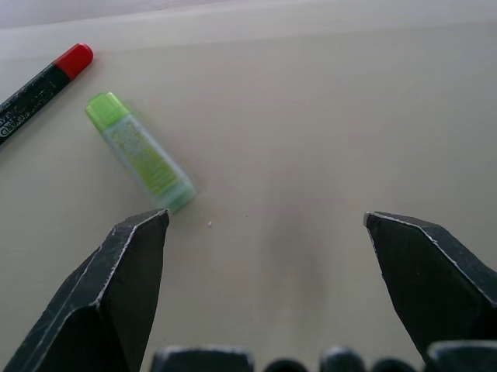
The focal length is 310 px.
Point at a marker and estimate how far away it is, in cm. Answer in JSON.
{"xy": [43, 84], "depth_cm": 24.8}
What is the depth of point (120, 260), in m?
0.064
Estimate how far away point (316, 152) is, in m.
0.170
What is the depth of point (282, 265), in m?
0.139
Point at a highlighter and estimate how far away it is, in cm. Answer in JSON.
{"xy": [139, 153], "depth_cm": 18.5}
